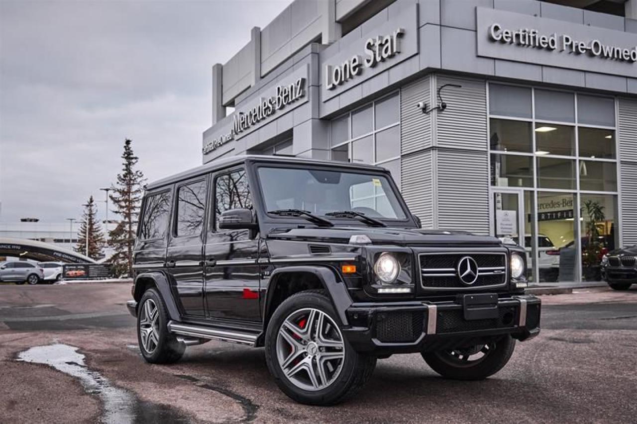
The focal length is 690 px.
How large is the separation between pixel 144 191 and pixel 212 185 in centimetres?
195

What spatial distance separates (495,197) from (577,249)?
3.43m

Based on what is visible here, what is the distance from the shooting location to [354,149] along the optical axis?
74.7ft

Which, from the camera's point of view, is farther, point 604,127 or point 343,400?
point 604,127

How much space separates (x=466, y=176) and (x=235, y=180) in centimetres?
1340

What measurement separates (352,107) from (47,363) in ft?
53.8

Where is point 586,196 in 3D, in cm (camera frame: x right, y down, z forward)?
(816, -47, 2097)

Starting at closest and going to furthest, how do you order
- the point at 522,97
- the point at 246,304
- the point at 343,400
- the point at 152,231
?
the point at 343,400 → the point at 246,304 → the point at 152,231 → the point at 522,97

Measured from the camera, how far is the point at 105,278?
46.5 metres

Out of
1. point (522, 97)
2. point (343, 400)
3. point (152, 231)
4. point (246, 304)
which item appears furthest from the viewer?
point (522, 97)

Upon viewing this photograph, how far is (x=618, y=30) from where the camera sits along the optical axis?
822 inches

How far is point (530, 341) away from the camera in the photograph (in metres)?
8.41

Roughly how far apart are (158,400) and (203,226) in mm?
1961

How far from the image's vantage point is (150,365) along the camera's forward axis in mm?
7266

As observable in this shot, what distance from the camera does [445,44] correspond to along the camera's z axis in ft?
60.2

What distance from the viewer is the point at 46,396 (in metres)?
5.52

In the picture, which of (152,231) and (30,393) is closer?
(30,393)

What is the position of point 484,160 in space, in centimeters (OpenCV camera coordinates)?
(466, -143, 1928)

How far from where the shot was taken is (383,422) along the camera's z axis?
448 cm

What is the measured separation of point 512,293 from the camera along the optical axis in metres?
5.39

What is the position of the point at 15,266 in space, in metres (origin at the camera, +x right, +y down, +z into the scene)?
(-18.98, 3.43, 43.12)

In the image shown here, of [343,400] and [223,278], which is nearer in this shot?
[343,400]

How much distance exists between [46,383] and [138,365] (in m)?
1.28
